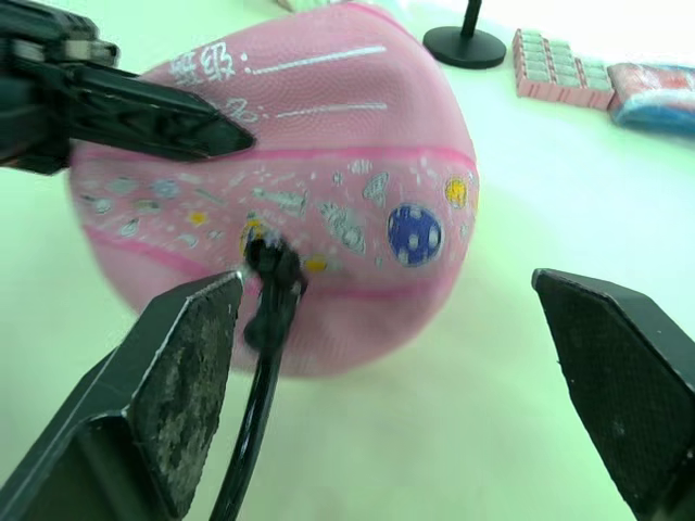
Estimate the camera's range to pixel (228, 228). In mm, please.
about 172 mm

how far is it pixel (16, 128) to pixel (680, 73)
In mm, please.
about 549 mm

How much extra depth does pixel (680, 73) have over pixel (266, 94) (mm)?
about 264 mm

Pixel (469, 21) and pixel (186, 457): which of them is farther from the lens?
pixel (469, 21)

